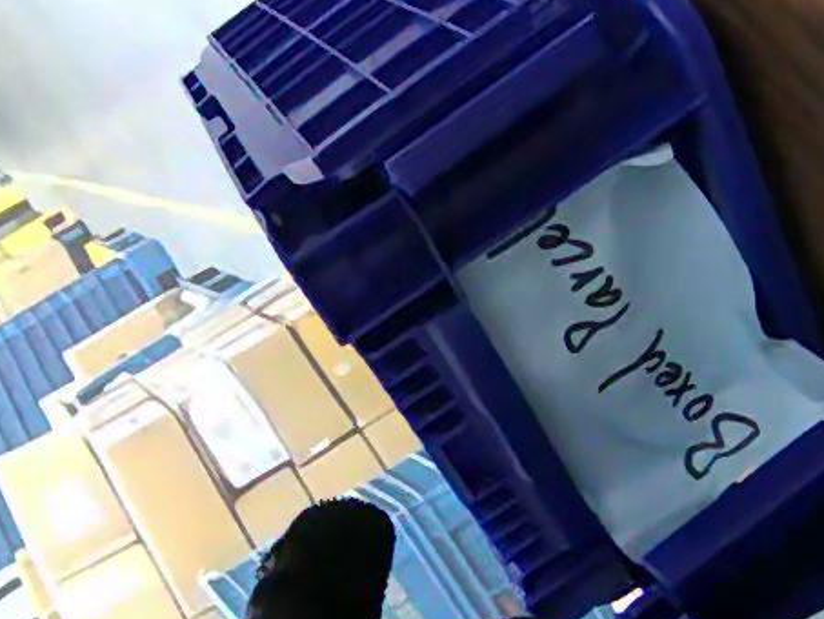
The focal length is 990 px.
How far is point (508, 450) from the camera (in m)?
0.32
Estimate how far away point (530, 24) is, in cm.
28.9
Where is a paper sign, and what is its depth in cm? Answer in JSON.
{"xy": [666, 388], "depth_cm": 34.7}
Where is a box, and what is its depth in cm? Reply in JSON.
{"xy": [117, 612], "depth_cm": 54.0}
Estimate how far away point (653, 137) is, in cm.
28.9
